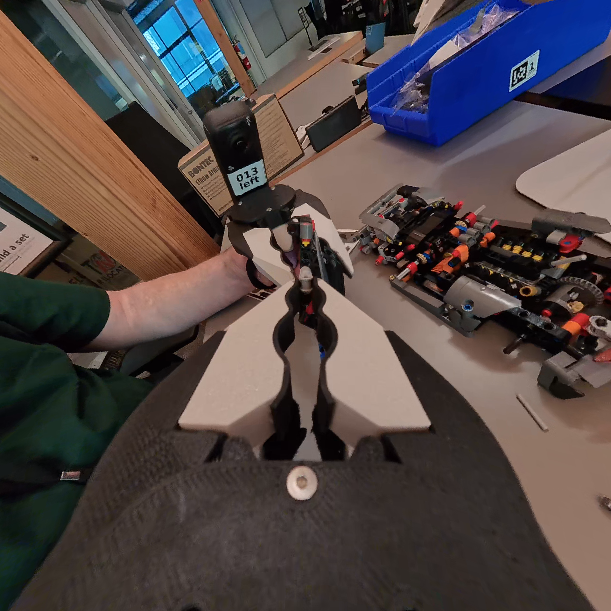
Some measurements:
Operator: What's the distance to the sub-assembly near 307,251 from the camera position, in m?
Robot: The camera is 0.149m from the sub-assembly near 307,251.
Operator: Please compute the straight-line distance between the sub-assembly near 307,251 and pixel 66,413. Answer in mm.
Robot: 331mm
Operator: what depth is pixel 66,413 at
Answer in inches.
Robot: Depth: 11.1in.
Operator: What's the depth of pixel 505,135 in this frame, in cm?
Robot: Depth: 35.7cm.
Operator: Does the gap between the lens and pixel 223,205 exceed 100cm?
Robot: no
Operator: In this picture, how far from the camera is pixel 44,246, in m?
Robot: 0.574m, roughly.
